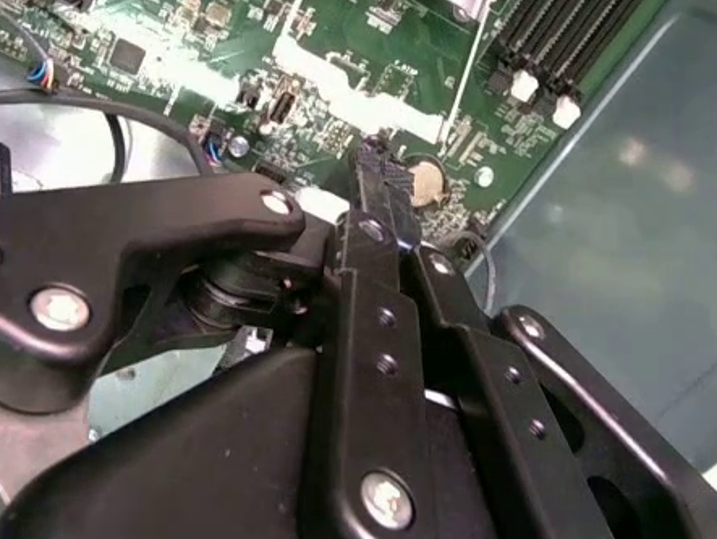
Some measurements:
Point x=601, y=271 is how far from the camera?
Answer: 21.4 cm
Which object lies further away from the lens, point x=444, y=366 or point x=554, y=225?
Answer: point x=554, y=225
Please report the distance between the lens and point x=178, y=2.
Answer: 21.7 cm
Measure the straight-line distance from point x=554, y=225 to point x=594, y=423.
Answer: 14.3 cm
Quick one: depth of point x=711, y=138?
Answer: 19.3 cm
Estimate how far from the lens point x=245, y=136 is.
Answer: 24.7 cm
